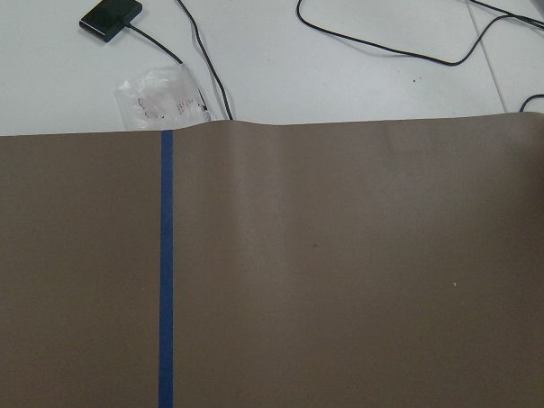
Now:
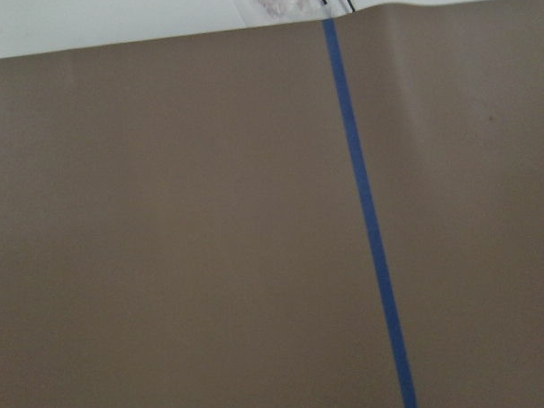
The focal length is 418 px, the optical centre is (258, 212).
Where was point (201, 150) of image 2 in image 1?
[2, 254]
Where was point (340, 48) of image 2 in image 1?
[173, 160]
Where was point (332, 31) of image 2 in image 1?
[169, 142]
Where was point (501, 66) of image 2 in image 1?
[334, 191]
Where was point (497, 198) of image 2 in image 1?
[312, 333]
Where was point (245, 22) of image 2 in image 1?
[123, 122]
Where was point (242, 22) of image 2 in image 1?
[120, 120]
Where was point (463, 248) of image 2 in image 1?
[266, 388]
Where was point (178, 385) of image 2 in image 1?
out of view
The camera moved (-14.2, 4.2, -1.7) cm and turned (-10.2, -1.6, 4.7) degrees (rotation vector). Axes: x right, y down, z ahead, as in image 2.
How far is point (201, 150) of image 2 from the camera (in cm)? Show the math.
In image 1: (2, 254)
Lens distortion: small
Corrected for the turn = (2, 254) rotated by (10.2, 1.6, -4.7) degrees = (20, 199)
Disparity in x = 20 - 201 = -181 px
Pixels from centre = 20 - 258 = -238 px
Depth = (focal length * move right - pixels from centre * move ahead) / disparity = (418 * (-14.2) - (-238) * (-1.7)) / (-181) = (-5935.6 - 404.6) / (-181) = -6340.2 / (-181) = 35.0 cm
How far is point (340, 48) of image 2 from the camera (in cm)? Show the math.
In image 1: (173, 160)
Lens distortion: small
Corrected for the turn = (173, 160) rotated by (10.2, 1.6, -4.7) degrees = (175, 90)
Disparity in x = 175 - 340 = -165 px
Pixels from centre = 175 - 258 = -83 px
Depth = (focal length * move right - pixels from centre * move ahead) / disparity = (418 * (-14.2) - (-83) * (-1.7)) / (-165) = (-5935.6 - 141.1) / (-165) = -6076.7 / (-165) = 36.8 cm
